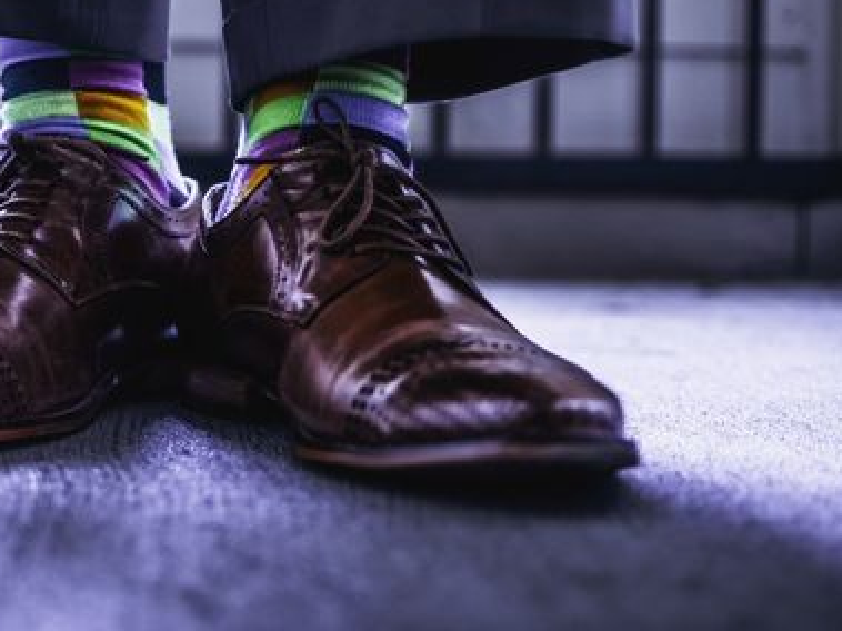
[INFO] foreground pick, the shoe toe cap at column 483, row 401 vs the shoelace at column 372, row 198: the shoe toe cap
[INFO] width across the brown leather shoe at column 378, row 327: 12.1 centimeters
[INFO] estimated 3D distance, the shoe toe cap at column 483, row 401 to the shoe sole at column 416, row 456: 3.5 centimeters
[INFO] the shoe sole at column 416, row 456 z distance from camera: 62.3 centimeters
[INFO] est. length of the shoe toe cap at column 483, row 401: 10.8 centimeters
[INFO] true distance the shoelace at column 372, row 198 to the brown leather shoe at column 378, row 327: 7.8 centimeters
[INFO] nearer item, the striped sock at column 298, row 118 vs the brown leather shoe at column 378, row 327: the brown leather shoe
